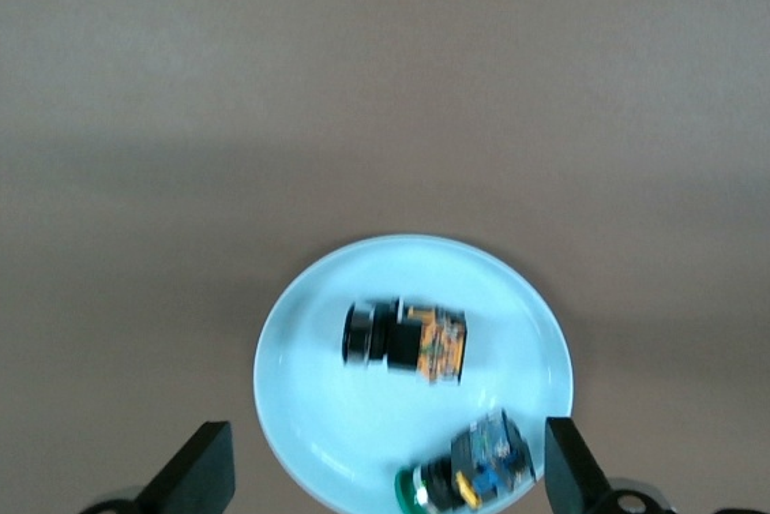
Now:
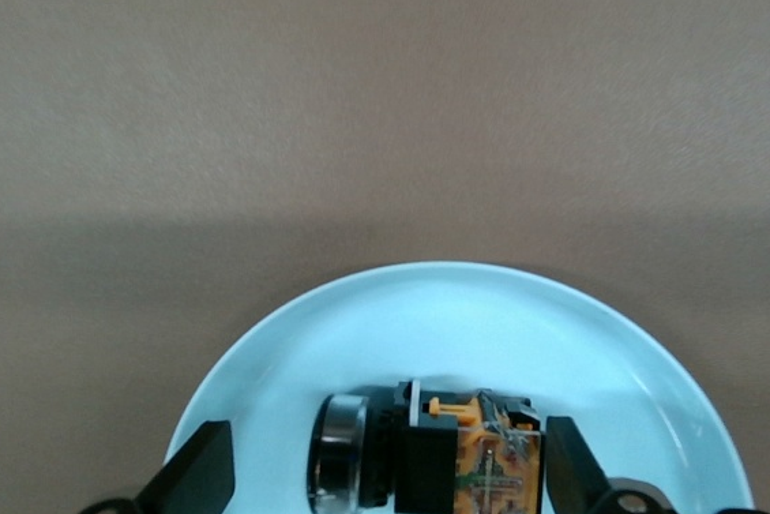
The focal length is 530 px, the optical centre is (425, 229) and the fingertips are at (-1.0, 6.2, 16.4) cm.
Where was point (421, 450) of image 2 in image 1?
[402, 333]
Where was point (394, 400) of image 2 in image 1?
[389, 308]
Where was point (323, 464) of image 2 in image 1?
[352, 337]
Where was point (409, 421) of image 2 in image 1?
[397, 320]
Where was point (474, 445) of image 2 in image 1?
[430, 332]
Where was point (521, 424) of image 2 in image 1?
[456, 323]
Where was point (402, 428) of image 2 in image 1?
[393, 323]
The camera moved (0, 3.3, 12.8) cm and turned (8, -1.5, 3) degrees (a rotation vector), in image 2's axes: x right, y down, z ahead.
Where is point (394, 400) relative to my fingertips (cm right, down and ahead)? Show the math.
In image 1: (389, 308)
Lens distortion: small, but the point shifts too little to triangulate reliably
Depth ≈ 16.5 cm
Right of the camera = (x − centre x) × depth ÷ focal length = (394 − 425) × 16.5 ÷ 530 = -1.0 cm
Down from the camera = (y − centre y) × depth ÷ focal length = (400 − 229) × 16.5 ÷ 530 = 5.3 cm
Offset = (right, down, depth) − fingertips = (-1.0, 5.3, 16.5) − (-1.0, 6.2, 16.4) = (0.0, -0.9, 0.1) cm
Is that point where the fingertips would close? yes
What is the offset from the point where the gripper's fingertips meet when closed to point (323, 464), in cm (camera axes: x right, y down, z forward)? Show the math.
In image 1: (352, 337)
Lens distortion: small
With the camera's turn undone = (352, 337) rotated by (-8, 1.5, -3) degrees = (371, 420)
Disparity in x = 371 − 323 = 48 px
Pixels from centre = 371 − 425 = -54 px
Depth = (focal length × move right − pixels from centre × move ahead) ÷ disparity = (530 × 0 − (-54) × 12.8) ÷ 48 = (0 − (-691.2)) ÷ 48 = 691.2 ÷ 48 = 14.4 cm
Right of the camera = (x − centre x) × depth ÷ focal length = (323 − 425) × 14.4 ÷ 530 = -2.8 cm
Down from the camera = (y − centre y) × depth ÷ focal length = (464 − 229) × 14.4 ÷ 530 = 6.4 cm
Offset = (right, down, depth) − fingertips = (-2.8, 6.4, 14.4) − (-1.0, 6.2, 16.4) = (-1.8, 0.2, -2.0) cm
Is that point where the fingertips would close? yes
